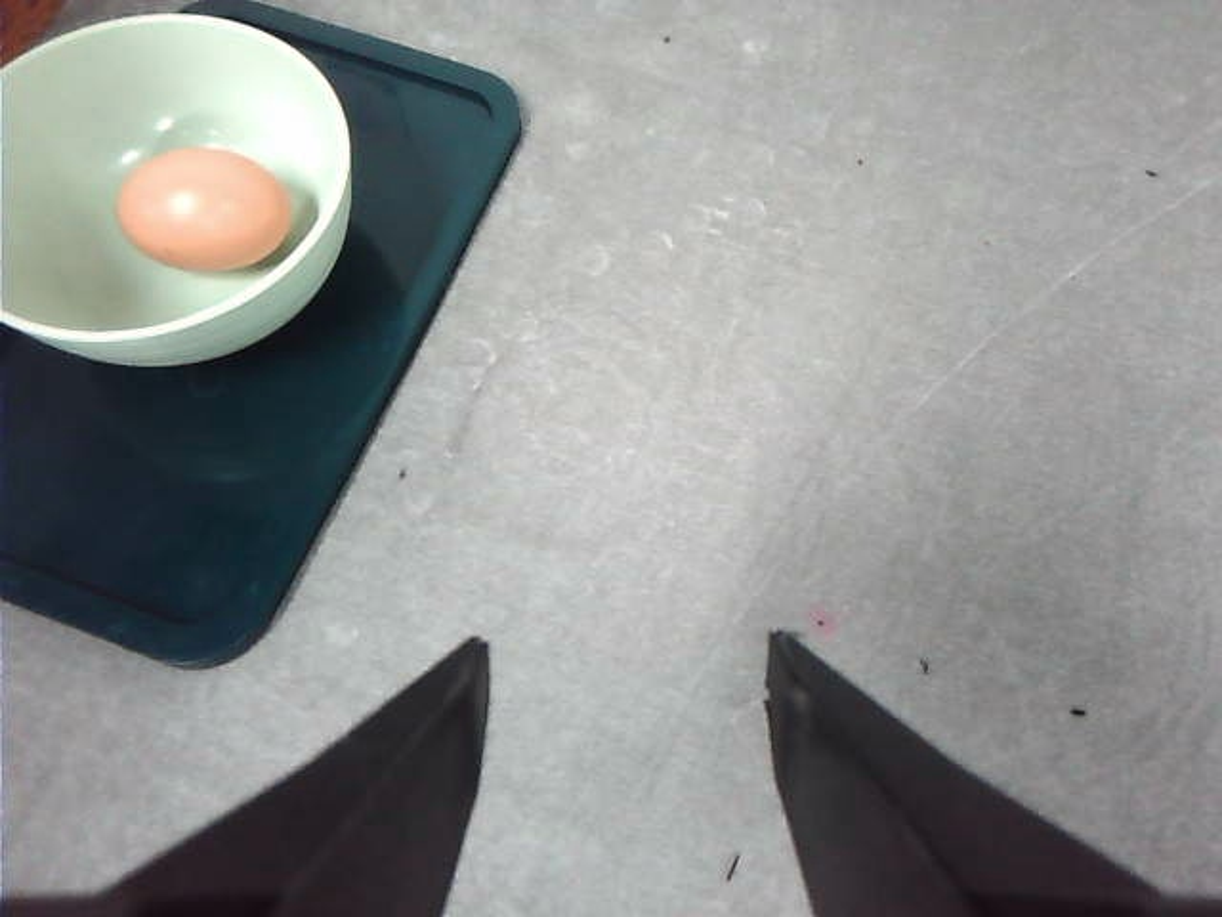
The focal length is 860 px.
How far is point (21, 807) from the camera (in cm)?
26.6
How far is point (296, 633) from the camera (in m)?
0.291
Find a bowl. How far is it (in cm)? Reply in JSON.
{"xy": [117, 94], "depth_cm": 31.9}
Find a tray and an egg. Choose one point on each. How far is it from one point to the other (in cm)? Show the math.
Tray: at (167, 495), depth ≈ 30.4 cm
Egg: at (201, 209), depth ≈ 30.5 cm
Offset in the image plane ≈ 10.1 cm
Depth offset = 30.5 - 30.4 = 0.1 cm
Distance = sqrt(offset in the image plane^2 + depth offset^2) = sqrt(10.1^2 + 0.1^2) = 10.1 cm
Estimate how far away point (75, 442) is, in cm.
31.0
